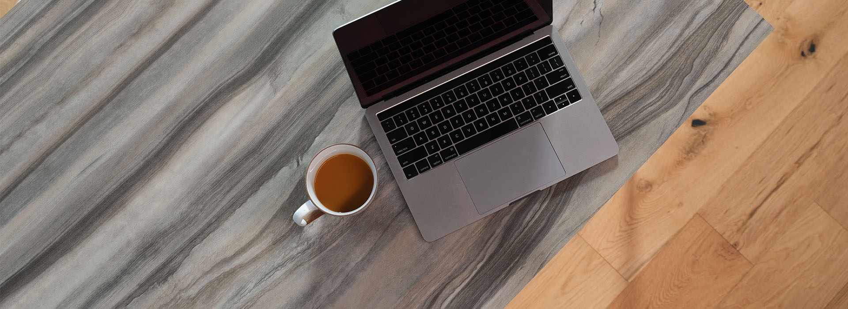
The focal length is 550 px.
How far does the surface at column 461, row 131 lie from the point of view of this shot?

77.5 centimetres.

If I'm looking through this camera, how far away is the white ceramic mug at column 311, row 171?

72.4 centimetres.

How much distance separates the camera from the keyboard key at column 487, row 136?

77.7 centimetres.

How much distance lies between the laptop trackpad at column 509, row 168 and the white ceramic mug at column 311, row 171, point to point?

27.3 centimetres.

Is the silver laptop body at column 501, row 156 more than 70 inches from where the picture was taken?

Nope.

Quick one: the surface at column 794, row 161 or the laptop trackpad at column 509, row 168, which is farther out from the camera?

The surface at column 794, row 161.

